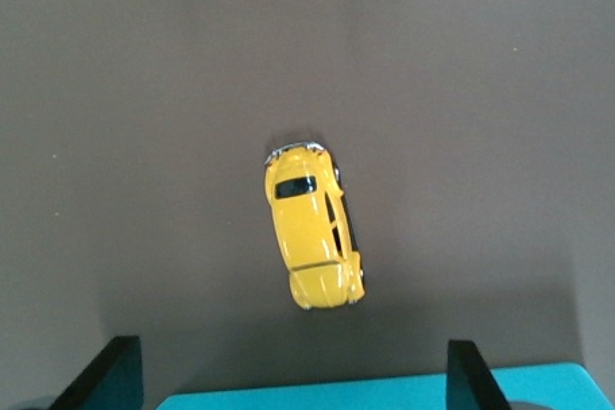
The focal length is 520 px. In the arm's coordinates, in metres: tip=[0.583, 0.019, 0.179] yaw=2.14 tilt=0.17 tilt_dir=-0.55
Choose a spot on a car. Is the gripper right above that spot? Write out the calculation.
Car: pixel (313, 231)
Going straight down, the gripper lands at: (356, 200)
Offset right in the image ≈ -0.024 m
Offset up in the image ≈ -0.011 m
Image right, in the arm's axes = (cos(yaw), sin(yaw)) = (cos(2.14), sin(2.14)) = (-0.539, 0.842)
Image up, in the arm's axes = (-sin(yaw), cos(yaw)) = (-0.842, -0.539)
Move = offset right · image right + offset up · image up = -0.024 · (-0.539, 0.842) + (-0.011) · (-0.842, -0.539) = (0.022, -0.014) m
Goal = tip + move = (0.583, 0.019) + (0.022, -0.014) = (0.605, 0.005) m
Distance to move = √(0.022² + (-0.014)²) = 0.026 m
Lined up (within 0.02 m)? 0.026 ≥ 0.02, so no
